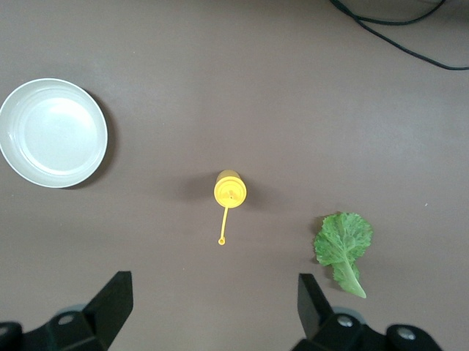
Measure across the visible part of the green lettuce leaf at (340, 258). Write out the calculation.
Actual span ≈ 14.2 cm
Opposite edges: (338, 283), (345, 213)
Span in the image = √((345 − 338)² + (283 − 213)²) = 70 px
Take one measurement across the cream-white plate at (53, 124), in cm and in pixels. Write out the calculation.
Actual span ≈ 19.9 cm
Opposite edges: (53, 79), (53, 187)
Span in the image = 187 − 79 = 108 px
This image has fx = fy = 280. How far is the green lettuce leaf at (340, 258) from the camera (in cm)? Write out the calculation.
Depth = focal length × actual span ÷ span in the image = 280 × 14.2 ÷ 70 = 56.8 cm
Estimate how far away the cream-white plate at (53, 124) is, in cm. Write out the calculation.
Depth = focal length × actual span ÷ span in the image = 280 × 19.9 ÷ 108 = 51.6 cm
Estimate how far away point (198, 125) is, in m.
0.546
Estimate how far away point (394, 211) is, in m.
0.577
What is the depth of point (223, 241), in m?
0.478
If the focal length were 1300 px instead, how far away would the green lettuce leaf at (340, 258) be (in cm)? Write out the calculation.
Depth = focal length × actual span ÷ span in the image = 1300 × 14.2 ÷ 70 = 263.7 cm
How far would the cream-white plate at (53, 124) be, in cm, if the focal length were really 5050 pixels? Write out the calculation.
Depth = focal length × actual span ÷ span in the image = 5050 × 19.9 ÷ 108 = 930.5 cm
